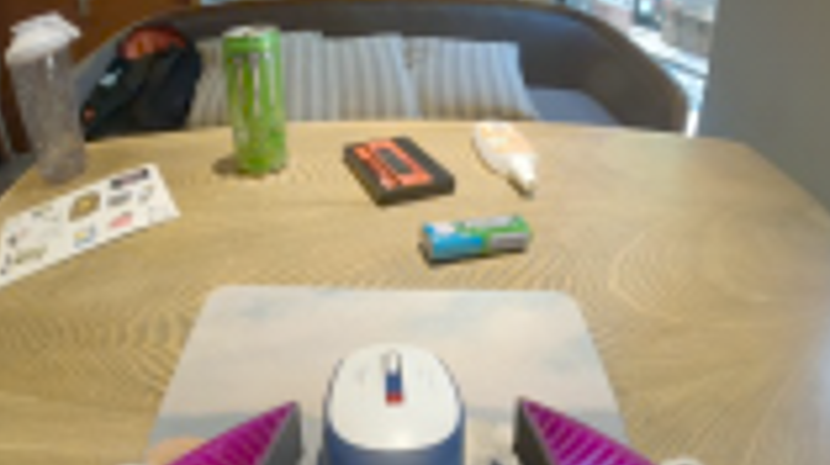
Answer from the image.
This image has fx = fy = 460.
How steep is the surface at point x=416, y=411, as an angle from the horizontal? 4 deg
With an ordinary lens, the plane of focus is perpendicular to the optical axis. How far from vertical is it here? 34 deg
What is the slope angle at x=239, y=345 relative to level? 1 deg
